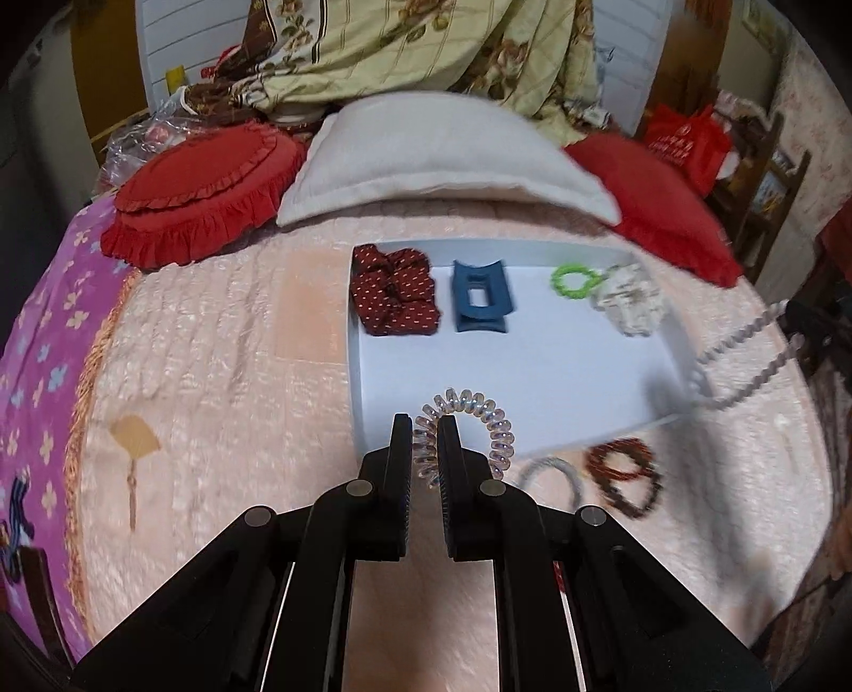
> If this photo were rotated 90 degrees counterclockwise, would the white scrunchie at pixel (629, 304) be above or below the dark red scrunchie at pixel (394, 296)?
Above
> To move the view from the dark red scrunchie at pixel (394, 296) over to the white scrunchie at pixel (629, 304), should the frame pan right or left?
Right
